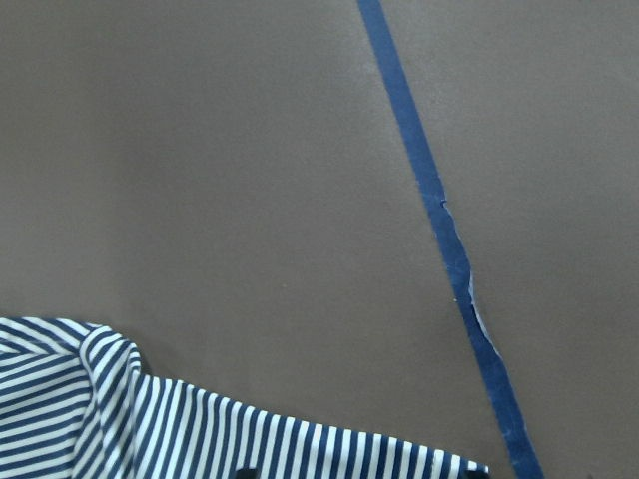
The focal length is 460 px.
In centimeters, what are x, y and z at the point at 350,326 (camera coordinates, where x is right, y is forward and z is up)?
(1.3, 20.3, -3.9)

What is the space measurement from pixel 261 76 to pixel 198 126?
4.0 centimetres

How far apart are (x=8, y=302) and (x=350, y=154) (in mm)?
193

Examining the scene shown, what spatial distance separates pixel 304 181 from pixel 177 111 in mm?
78

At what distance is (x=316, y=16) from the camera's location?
0.228 m

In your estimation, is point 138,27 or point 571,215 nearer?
point 571,215

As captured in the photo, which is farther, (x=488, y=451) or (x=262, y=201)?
(x=262, y=201)

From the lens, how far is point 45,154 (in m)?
0.248

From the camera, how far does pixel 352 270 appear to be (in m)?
0.206

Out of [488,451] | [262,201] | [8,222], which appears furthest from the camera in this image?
[8,222]

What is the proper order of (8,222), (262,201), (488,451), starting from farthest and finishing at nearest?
(8,222) → (262,201) → (488,451)

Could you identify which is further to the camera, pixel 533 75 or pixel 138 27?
pixel 138 27

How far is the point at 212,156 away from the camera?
0.748 ft

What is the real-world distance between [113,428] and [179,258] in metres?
0.080

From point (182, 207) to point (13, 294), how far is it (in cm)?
10.3

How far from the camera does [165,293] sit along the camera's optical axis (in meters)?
0.223

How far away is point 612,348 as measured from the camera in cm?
18.1

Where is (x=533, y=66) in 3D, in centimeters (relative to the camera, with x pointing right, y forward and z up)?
(9.4, 20.3, 7.6)

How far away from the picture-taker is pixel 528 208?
195 millimetres

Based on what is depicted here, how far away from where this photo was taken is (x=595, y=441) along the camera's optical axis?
178 millimetres

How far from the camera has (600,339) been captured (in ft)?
0.599

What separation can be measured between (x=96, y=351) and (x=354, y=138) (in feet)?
0.499

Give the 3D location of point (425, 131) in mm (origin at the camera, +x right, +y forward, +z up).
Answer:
(47, 209, 48)
